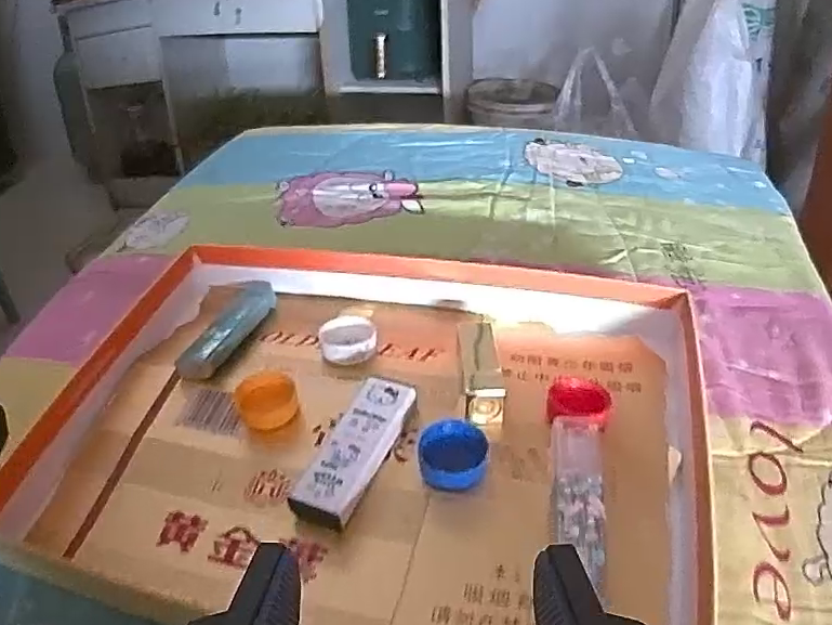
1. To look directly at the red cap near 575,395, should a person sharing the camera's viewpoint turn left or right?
Right
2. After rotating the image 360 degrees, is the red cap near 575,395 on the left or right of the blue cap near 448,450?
Right
